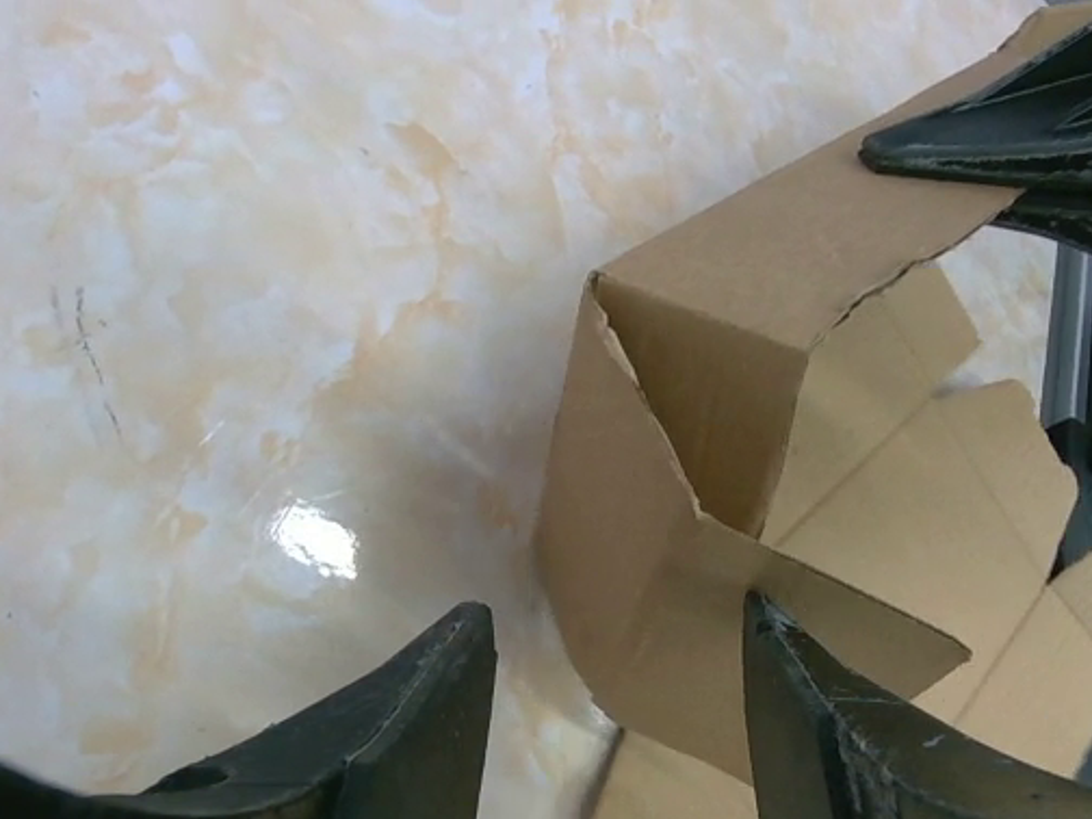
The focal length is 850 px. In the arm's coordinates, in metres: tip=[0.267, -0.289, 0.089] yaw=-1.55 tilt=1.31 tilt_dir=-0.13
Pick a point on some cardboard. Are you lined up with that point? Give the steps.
Cardboard: pixel (759, 434)
Going straight down, the gripper lands at: (473, 691)
Gap right in the picture ≈ 0.015 m
Gap up in the picture ≈ 0.030 m
Picture right, in the arm's axes = (cos(yaw), sin(yaw)) = (cos(-1.55), sin(-1.55)) = (0.021, -1.000)
Picture up, in the arm's axes = (-sin(yaw), cos(yaw)) = (1.000, 0.021)
Move = gap right × picture right + gap up × picture up = 0.015 × (0.021, -1.000) + 0.030 × (1.000, 0.021) = (0.030, -0.014) m
New position = tip + move = (0.267, -0.289) + (0.030, -0.014) = (0.297, -0.303) m
Distance to move = √(0.030² + (-0.014)²) = 0.033 m
Lined up (within 0.02 m)? 0.033 ≥ 0.02, so no
